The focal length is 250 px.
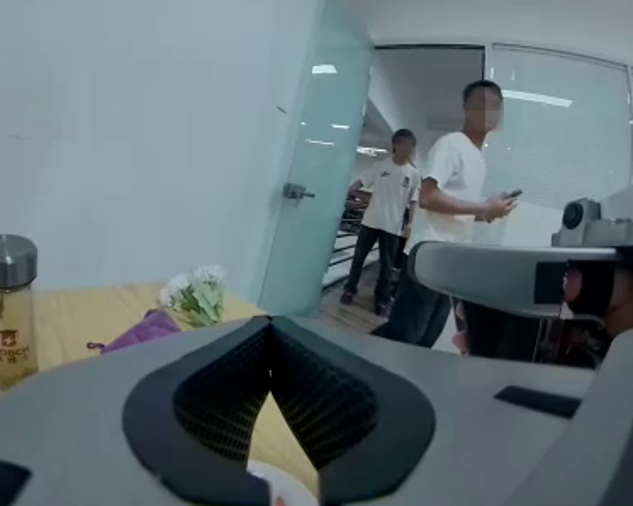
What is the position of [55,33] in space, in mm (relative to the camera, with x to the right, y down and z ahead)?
(-651, -525, 277)

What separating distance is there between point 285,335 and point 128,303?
508 millimetres

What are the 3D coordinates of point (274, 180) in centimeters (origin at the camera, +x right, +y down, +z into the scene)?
(-21.9, -37.7, 129.6)

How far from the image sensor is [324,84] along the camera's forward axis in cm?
130.8

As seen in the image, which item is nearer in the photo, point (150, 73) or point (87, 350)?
point (87, 350)

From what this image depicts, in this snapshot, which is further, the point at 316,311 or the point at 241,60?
the point at 316,311

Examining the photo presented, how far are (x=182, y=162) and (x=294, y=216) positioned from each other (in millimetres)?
732

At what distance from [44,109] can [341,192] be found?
1779mm

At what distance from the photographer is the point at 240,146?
101.1 centimetres

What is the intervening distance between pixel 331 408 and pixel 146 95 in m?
0.90

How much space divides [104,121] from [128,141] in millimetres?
100

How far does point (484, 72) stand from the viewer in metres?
1.39

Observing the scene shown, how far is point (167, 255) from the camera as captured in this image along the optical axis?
89.7cm

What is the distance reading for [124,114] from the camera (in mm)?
552

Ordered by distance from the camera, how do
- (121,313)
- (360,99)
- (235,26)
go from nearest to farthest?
(121,313)
(235,26)
(360,99)

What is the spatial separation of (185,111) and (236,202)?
0.48m

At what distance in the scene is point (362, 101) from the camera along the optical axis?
69.20 inches

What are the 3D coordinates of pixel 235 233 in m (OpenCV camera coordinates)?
(-0.388, -0.086, 1.187)

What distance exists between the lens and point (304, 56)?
1.14 meters

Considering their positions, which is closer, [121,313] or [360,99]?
[121,313]

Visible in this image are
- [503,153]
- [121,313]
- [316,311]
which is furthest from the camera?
[316,311]

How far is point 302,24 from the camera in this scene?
40.42 inches

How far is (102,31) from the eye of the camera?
37.5 cm
